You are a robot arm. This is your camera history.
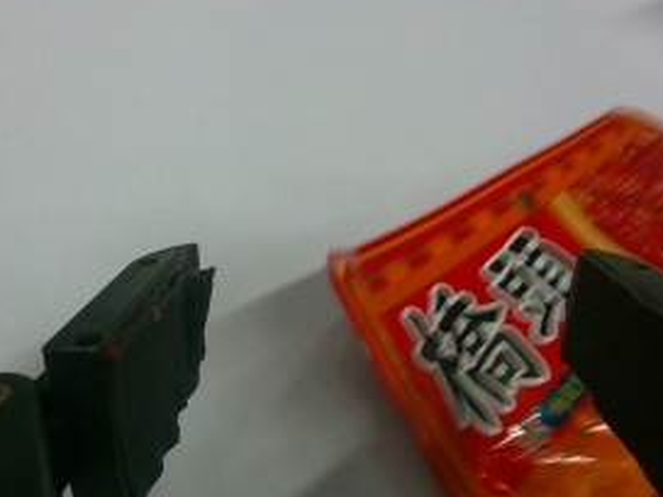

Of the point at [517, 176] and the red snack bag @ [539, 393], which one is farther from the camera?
the point at [517, 176]
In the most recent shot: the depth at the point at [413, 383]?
11.3 cm
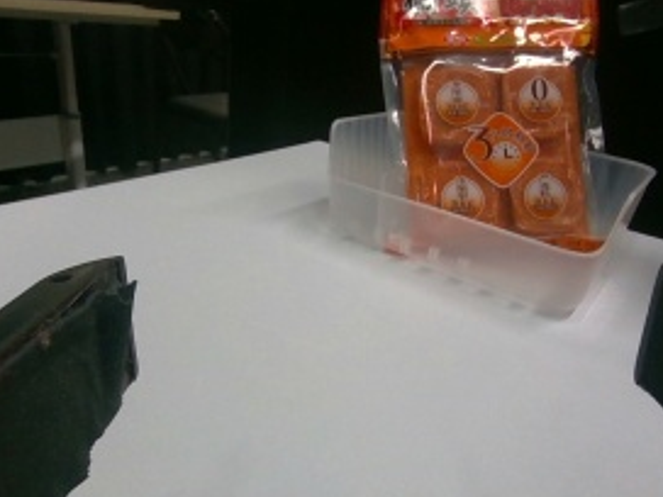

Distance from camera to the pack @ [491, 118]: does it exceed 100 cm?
no
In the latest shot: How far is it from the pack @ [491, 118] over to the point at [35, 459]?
41.3 cm
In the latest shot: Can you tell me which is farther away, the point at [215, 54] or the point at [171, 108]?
the point at [215, 54]
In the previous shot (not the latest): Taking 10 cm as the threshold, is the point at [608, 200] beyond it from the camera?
yes
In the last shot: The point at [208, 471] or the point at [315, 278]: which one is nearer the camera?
the point at [208, 471]
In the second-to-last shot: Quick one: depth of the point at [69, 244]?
13.6 cm
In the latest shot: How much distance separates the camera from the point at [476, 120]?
42.5 cm
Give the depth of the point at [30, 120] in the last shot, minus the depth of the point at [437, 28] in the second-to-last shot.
144.1 cm
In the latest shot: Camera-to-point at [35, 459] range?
6.5 cm
